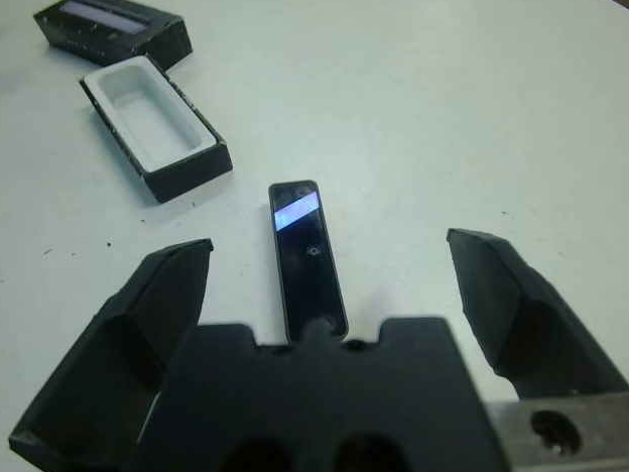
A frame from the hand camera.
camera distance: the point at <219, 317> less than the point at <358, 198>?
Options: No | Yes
Yes
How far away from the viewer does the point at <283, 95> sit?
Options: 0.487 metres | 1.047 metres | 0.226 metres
0.226 metres
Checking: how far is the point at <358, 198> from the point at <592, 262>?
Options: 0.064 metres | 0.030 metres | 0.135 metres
0.135 metres
